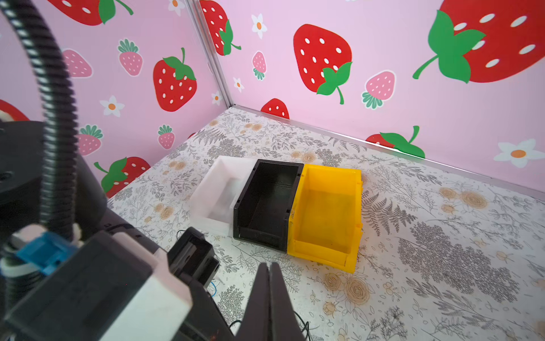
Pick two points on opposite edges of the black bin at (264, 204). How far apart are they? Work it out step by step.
Actual size: about 18.3 cm
Edge pixels: (257, 244), (274, 160)
Size in pixels = sqrt((274 - 257)^2 + (244 - 160)^2) = 86 px
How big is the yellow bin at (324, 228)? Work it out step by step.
Actual size: about 18.2 cm
Edge pixels: (318, 262), (337, 168)
Size in pixels = sqrt((337 - 318)^2 + (262 - 168)^2) = 96 px
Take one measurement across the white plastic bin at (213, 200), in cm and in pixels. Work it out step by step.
Actual size: about 18.6 cm
Edge pixels: (206, 230), (230, 156)
Size in pixels = sqrt((230 - 206)^2 + (230 - 156)^2) = 78 px
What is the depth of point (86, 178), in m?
0.125
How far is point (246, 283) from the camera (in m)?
0.374
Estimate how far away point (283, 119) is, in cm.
75.2
